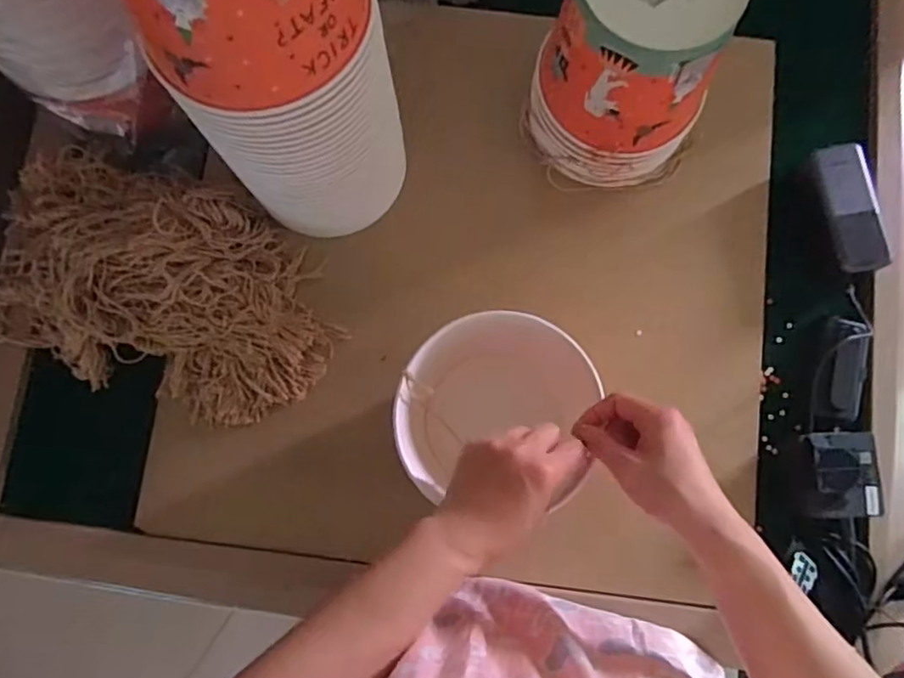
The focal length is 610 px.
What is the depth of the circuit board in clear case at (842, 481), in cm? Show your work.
Opposite edges: (842, 431), (842, 520)
True size ≈ 8.4 cm
Size in the image = 520 − 431 = 89 px
Distance = focal length × true size / size in the image = 610 × 8.4 / 89 = 57.6 cm
